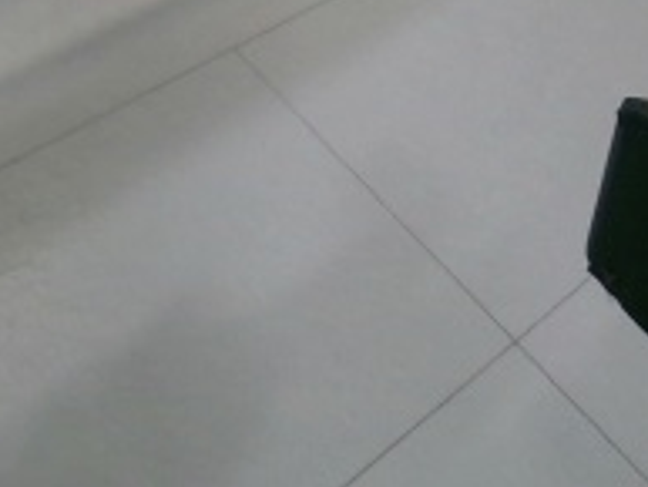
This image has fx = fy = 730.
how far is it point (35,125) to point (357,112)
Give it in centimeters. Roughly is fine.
7 centimeters
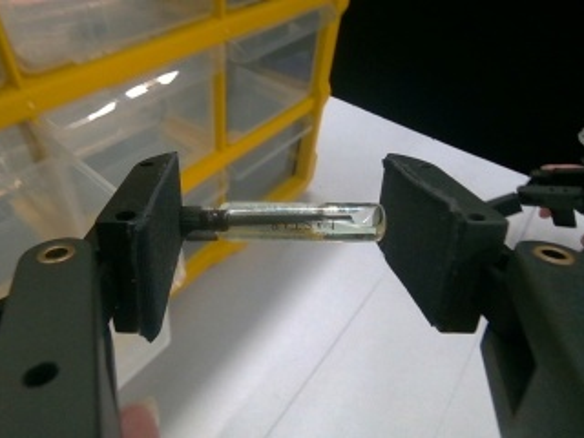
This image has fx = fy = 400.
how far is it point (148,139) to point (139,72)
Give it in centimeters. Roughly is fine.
5 centimeters
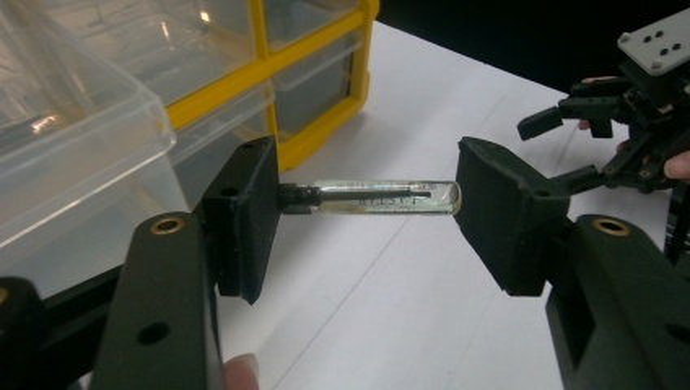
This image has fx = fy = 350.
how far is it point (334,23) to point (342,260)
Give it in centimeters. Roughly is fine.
20 centimeters
